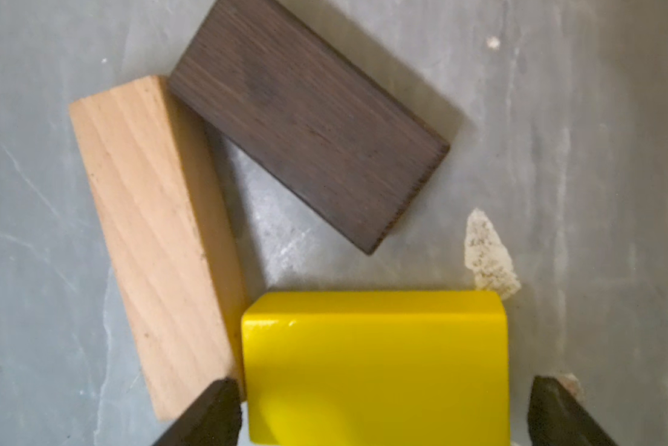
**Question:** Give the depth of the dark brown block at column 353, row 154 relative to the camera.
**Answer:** 8.7 cm

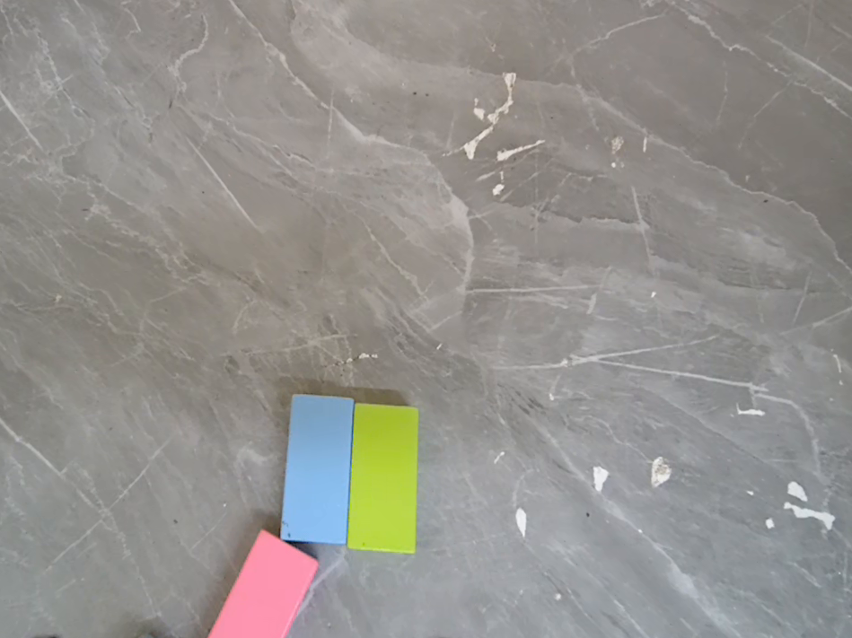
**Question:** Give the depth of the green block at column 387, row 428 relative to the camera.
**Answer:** 27.5 cm

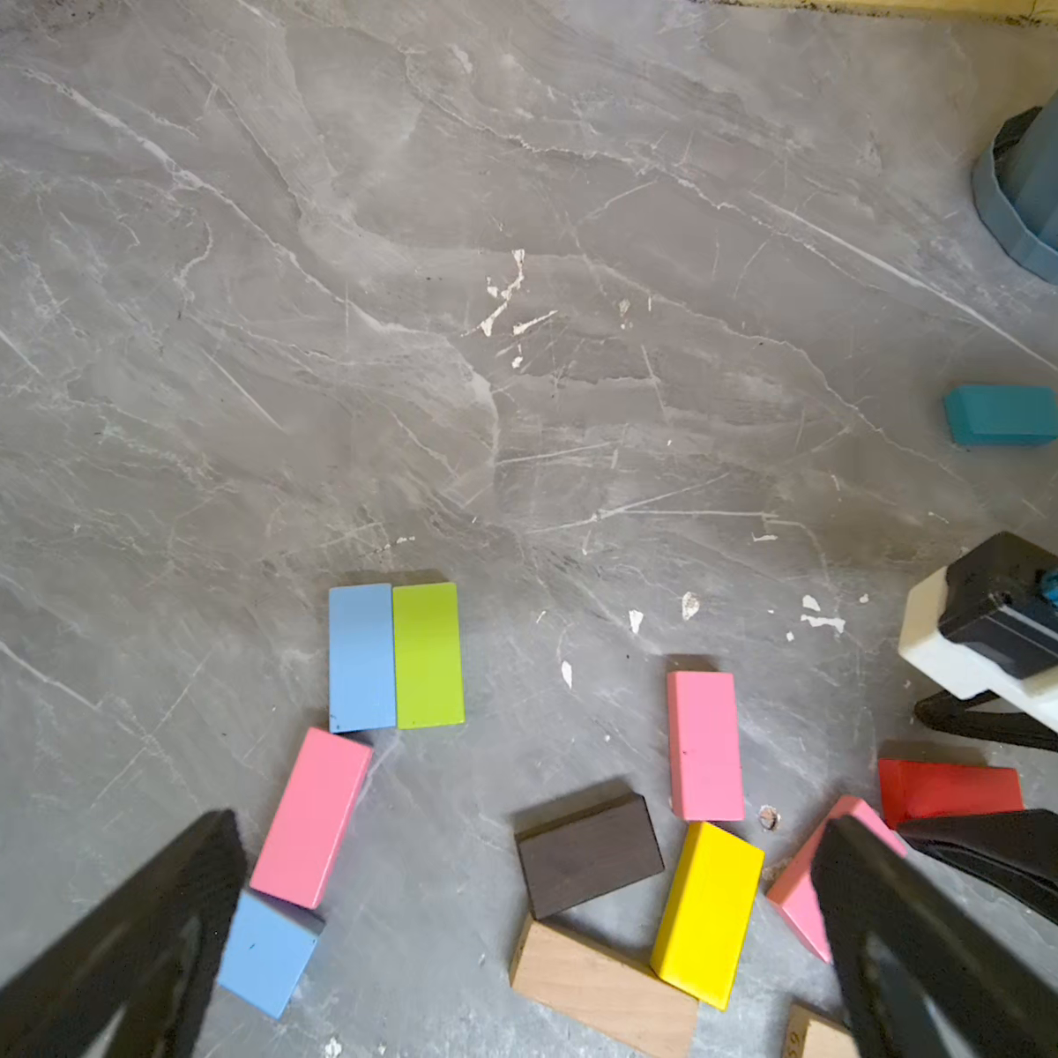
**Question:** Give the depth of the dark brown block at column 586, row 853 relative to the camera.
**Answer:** 25.5 cm

